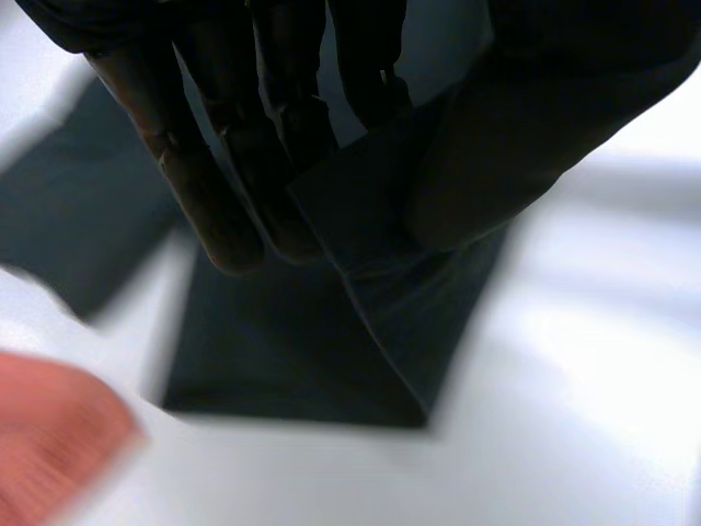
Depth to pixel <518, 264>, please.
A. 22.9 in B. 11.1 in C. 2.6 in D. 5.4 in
B. 11.1 in
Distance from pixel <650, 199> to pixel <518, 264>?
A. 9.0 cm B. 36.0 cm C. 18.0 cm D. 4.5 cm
A. 9.0 cm
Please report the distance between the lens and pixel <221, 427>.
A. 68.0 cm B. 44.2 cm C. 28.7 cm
C. 28.7 cm
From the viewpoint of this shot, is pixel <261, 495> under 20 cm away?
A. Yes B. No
B. No
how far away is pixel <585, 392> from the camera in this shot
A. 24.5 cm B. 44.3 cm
A. 24.5 cm
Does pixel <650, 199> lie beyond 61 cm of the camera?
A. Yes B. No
B. No
